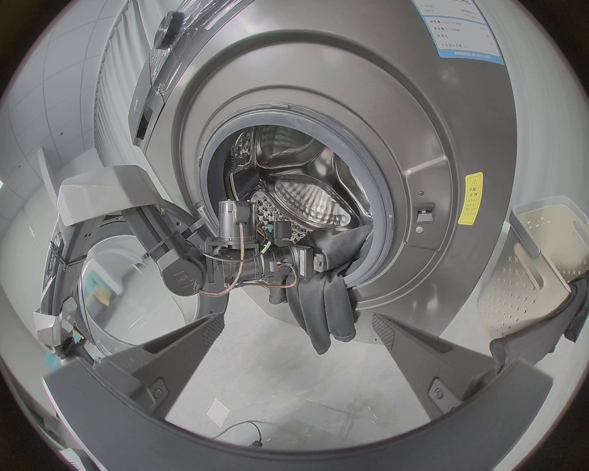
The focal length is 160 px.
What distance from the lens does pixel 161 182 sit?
0.311 m

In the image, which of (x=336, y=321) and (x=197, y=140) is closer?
(x=197, y=140)

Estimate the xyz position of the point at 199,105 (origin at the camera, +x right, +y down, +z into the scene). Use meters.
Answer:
(-0.127, -0.172, 0.155)

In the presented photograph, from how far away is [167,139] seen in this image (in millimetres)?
209

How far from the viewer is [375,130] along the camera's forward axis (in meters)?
0.114

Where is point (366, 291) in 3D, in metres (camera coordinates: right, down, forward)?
(0.125, 0.099, 0.255)

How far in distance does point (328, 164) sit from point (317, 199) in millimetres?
124

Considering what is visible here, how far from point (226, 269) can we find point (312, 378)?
470mm

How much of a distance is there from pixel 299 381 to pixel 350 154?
0.608 metres

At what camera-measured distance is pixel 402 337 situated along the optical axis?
6.1cm

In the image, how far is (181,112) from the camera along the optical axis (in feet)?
0.541

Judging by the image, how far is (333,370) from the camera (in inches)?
15.56

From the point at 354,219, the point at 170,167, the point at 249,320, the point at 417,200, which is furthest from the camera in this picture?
the point at 249,320

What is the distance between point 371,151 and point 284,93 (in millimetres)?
100

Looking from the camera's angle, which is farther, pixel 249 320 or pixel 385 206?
pixel 249 320

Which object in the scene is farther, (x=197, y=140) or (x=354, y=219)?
(x=354, y=219)

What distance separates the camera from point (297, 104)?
12.4cm

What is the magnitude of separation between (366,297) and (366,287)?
0.108ft

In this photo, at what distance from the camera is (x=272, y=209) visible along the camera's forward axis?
0.579 m

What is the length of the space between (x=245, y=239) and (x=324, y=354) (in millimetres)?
485

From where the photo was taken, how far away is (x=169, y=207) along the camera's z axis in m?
0.274

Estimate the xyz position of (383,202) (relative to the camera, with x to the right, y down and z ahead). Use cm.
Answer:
(9.1, -3.4, 15.0)

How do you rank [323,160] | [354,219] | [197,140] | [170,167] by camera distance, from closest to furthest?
1. [197,140]
2. [170,167]
3. [323,160]
4. [354,219]
